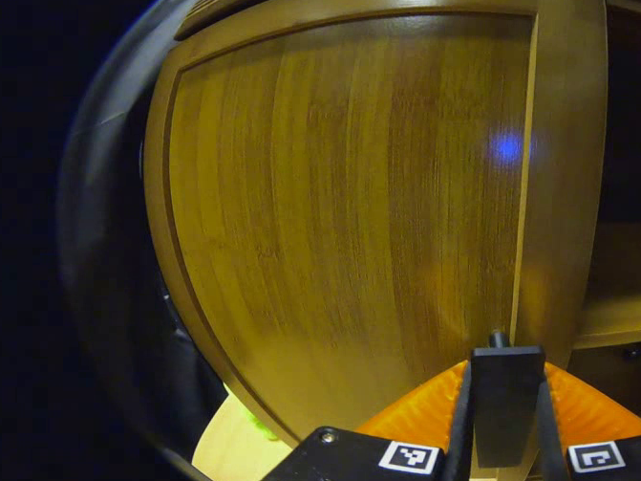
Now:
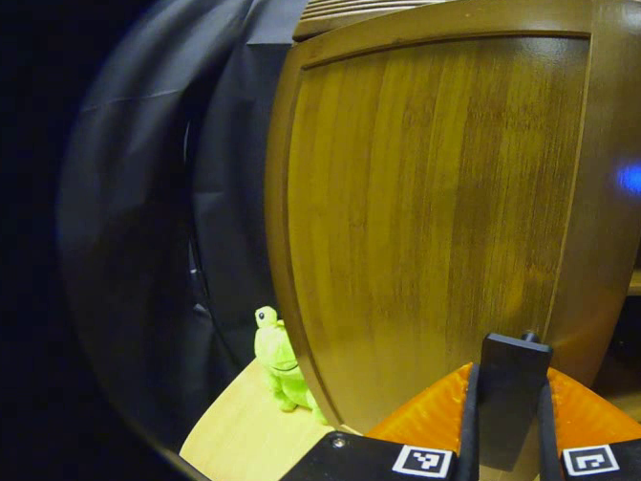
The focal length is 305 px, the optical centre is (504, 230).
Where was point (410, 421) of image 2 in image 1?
on the gripper
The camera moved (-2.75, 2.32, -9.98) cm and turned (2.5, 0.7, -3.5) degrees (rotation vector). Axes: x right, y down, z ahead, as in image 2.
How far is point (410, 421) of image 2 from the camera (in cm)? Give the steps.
In image 1: it moves with the camera, so can't triangulate
Depth ≈ 8.3 cm
